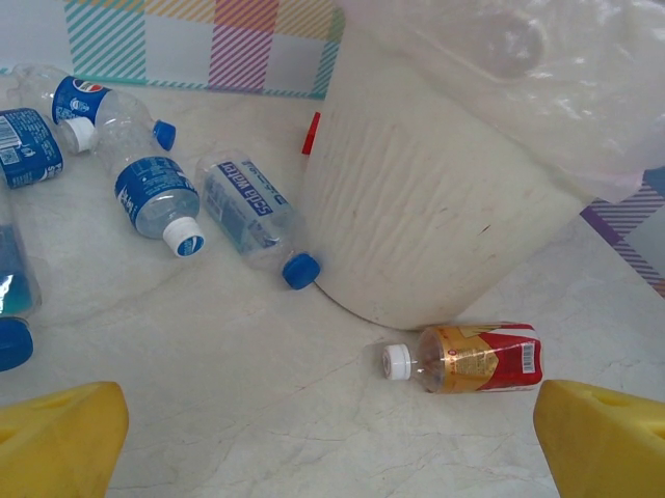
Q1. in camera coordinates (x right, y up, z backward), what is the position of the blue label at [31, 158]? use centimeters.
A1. (-25.5, 8.0, -34.8)

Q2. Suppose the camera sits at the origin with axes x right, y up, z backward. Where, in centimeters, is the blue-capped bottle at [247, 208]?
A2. (-7.2, 3.9, -37.3)

